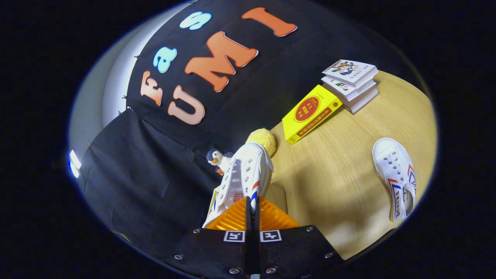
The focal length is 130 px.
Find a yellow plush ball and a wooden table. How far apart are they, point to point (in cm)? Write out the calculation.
Yellow plush ball: at (263, 140), depth ≈ 52.2 cm
Wooden table: at (333, 174), depth ≈ 28.1 cm
Offset in the image plane ≈ 20.1 cm
Depth offset = 52.2 − 28.1 = 24.1 cm
Straight-line distance = √(offset in the image plane² + depth offset²) = √(20.1² + 24.1²) = 31.4 cm
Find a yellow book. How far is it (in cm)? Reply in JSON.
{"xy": [310, 113], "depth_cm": 42.6}
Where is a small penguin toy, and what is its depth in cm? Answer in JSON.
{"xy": [217, 158], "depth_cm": 70.1}
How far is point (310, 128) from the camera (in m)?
0.436
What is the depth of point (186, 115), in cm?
84.1
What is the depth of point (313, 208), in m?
0.259
